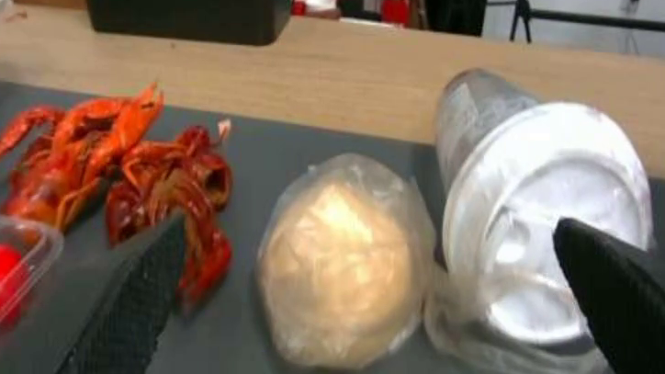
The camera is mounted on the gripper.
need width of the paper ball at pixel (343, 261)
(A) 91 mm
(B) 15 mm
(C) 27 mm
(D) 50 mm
A
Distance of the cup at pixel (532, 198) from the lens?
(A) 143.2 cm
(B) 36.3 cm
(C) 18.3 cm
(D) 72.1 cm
C
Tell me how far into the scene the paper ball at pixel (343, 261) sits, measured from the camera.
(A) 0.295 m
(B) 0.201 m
B
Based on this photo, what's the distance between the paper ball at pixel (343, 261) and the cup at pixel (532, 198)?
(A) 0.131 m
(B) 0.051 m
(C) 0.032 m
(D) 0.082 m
D
